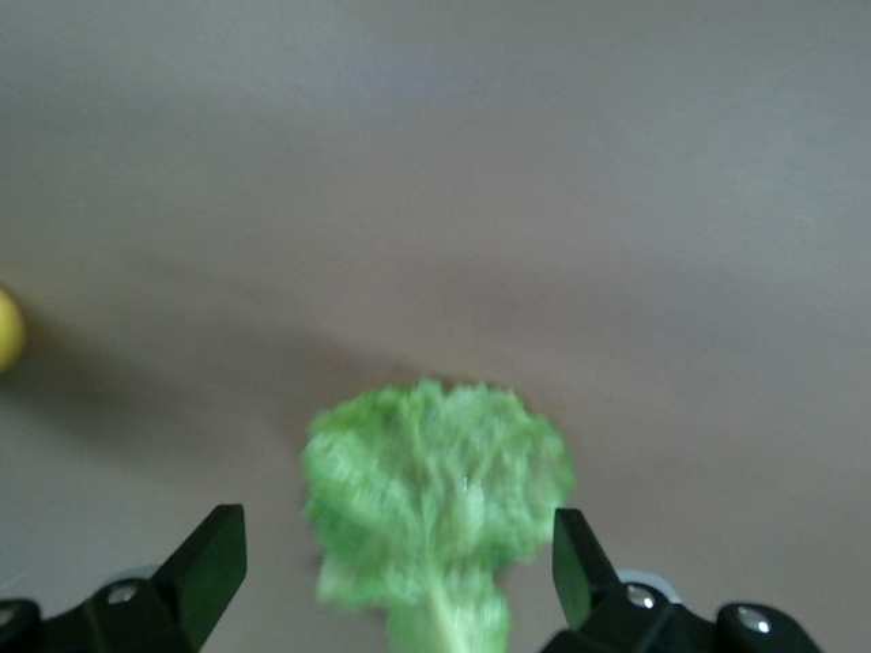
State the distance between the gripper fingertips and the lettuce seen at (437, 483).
About 0.055 meters from the lettuce seen at (437, 483).

